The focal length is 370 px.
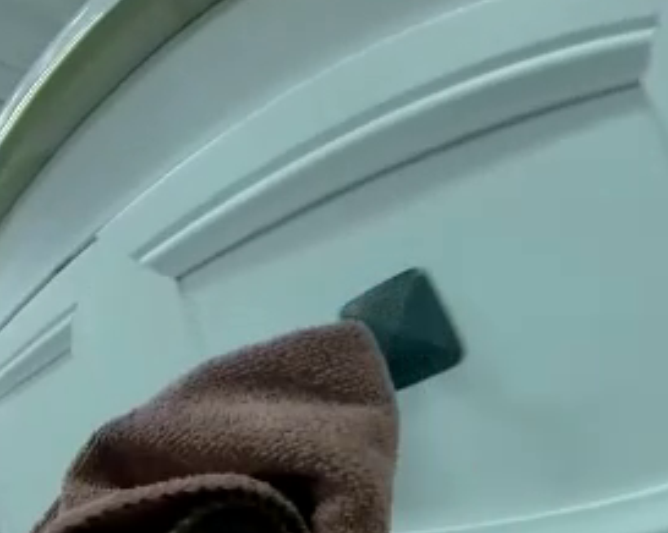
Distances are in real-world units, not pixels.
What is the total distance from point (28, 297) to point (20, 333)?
29mm

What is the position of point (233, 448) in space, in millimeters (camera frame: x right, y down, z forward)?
(-23, 40, 73)

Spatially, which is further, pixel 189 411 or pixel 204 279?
pixel 204 279

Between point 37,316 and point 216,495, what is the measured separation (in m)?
0.237

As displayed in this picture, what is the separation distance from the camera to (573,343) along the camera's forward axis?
101 mm

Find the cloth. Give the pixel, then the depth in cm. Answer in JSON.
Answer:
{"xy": [255, 499], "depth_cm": 6.7}

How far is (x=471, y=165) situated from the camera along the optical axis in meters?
0.126

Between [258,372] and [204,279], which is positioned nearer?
[258,372]

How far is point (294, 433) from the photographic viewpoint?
0.249 feet

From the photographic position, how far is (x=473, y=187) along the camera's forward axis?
12.4 centimetres

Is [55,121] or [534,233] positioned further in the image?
[55,121]

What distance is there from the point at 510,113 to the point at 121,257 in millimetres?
184

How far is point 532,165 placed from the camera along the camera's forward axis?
117mm

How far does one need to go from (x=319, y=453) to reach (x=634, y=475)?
100 millimetres

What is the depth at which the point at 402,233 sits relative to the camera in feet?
0.428

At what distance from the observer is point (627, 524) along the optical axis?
0.076 meters

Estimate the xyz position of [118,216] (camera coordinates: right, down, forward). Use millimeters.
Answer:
(-114, -32, 189)

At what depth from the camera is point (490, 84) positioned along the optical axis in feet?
0.398
